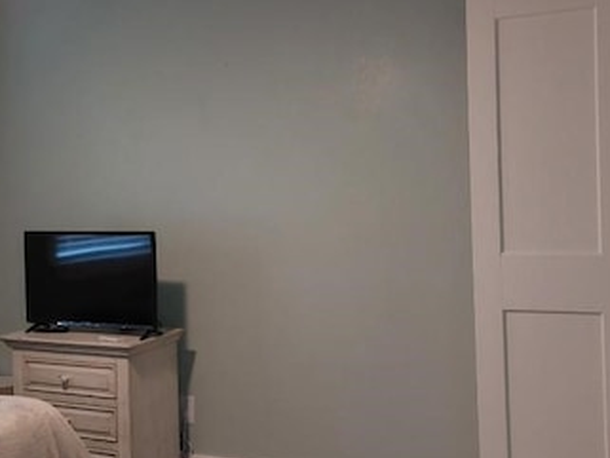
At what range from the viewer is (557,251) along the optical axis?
2.82 meters

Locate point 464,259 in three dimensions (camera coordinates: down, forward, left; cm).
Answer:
(13, 357, -65)

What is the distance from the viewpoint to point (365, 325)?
3.75 m

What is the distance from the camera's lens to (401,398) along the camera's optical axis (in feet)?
12.1

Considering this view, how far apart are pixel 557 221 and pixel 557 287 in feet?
0.70

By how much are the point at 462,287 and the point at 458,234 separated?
0.22 m

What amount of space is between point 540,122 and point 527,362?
2.57ft

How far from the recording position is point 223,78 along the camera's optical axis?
13.0ft

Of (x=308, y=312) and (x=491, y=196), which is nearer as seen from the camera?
(x=491, y=196)

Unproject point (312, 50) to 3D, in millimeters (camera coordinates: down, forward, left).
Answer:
(-787, 3786, -30)

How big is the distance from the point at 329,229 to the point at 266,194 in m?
0.34

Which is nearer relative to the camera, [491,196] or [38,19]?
[491,196]

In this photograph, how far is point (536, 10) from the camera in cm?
280

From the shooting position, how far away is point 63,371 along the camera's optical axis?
3745mm

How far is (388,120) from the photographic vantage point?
3.67 m

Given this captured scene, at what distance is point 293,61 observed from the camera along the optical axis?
3.82 m

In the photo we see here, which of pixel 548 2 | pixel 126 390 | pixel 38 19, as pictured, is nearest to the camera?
pixel 548 2

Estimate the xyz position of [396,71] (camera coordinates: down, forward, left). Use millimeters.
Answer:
(-666, 3654, -382)

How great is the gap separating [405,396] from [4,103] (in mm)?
2586

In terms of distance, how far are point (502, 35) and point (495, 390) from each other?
1173mm

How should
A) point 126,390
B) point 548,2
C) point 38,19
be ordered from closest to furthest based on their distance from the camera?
point 548,2, point 126,390, point 38,19

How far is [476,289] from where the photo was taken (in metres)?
2.93

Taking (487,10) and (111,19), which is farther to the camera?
(111,19)
